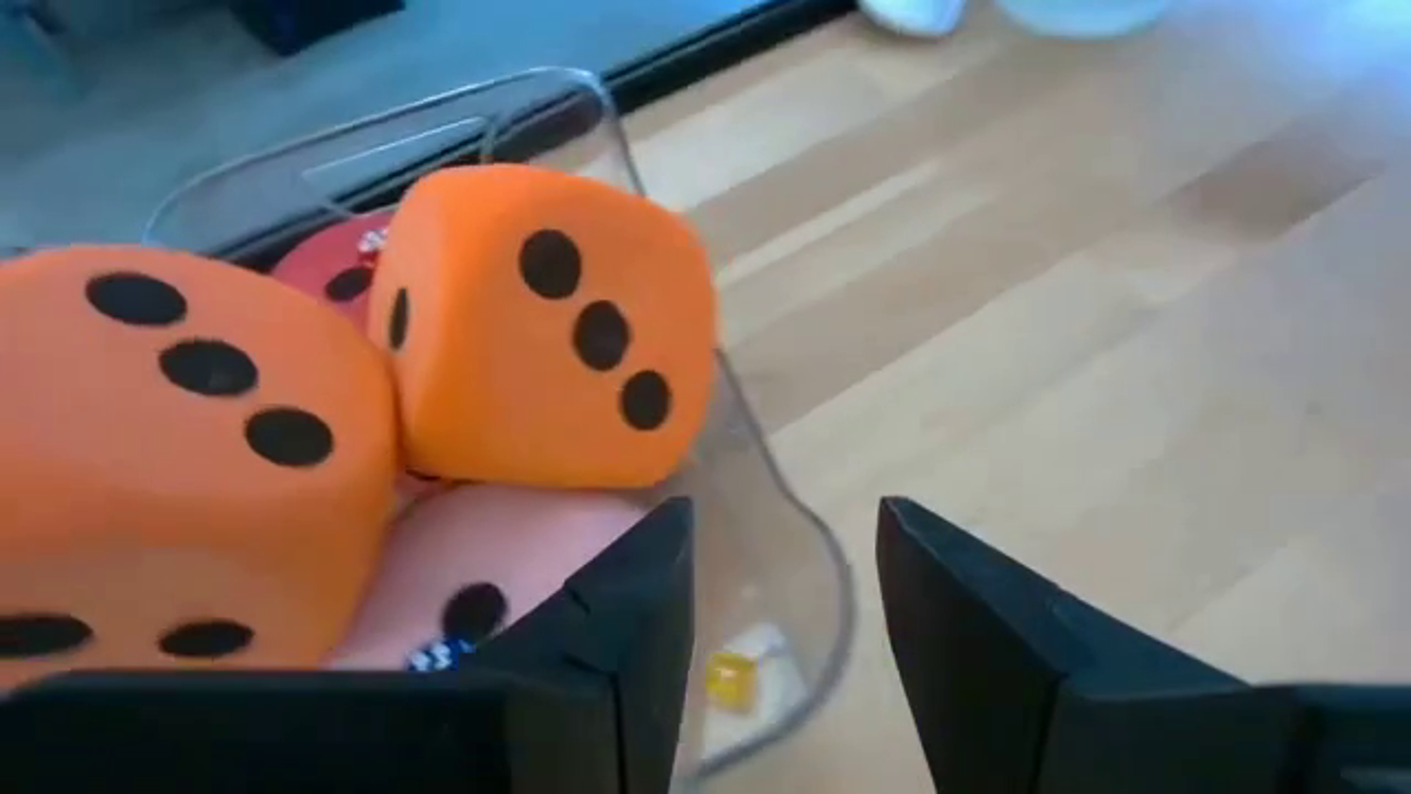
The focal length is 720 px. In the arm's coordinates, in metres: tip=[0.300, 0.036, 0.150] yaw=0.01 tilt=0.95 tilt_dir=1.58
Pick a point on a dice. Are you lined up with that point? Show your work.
Dice: pixel (541, 305)
Going straight down, the gripper lands at: (744, 721)
Error right in the picture ~ -0.053 m
Error up in the picture ~ 0.077 m
Picture right, in the arm's axes = (cos(yaw), sin(yaw)) = (cos(0.01), sin(0.01)) = (1.000, 0.010)
Picture up, in the arm's axes = (-sin(yaw), cos(yaw)) = (-0.010, 1.000)
Move = error right * picture right + error up * picture up = -0.053 * (1.000, 0.010) + 0.077 * (-0.010, 1.000) = (-0.054, 0.076) m
New position = tip + move = (0.300, 0.036) + (-0.054, 0.076) = (0.246, 0.112) m
Length of the move = sqrt((-0.054)**2 + 0.076**2) = 0.093 m
Lined up (within 0.02 m)? 0.093 >= 0.02, so no
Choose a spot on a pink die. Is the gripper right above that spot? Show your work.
Pink die: pixel (492, 541)
Going straight down, the gripper lands at: (744, 721)
Error right in the picture ~ -0.065 m
Error up in the picture ~ 0.026 m
Picture right, in the arm's axes = (cos(yaw), sin(yaw)) = (cos(0.01), sin(0.01)) = (1.000, 0.010)
Picture up, in the arm's axes = (-sin(yaw), cos(yaw)) = (-0.010, 1.000)
Move = error right * picture right + error up * picture up = -0.065 * (1.000, 0.010) + 0.026 * (-0.010, 1.000) = (-0.065, 0.025) m
New position = tip + move = (0.300, 0.036) + (-0.065, 0.025) = (0.235, 0.061) m
Length of the move = sqrt((-0.065)**2 + 0.025**2) = 0.070 m
Lined up (within 0.02 m)? 0.070 >= 0.02, so no
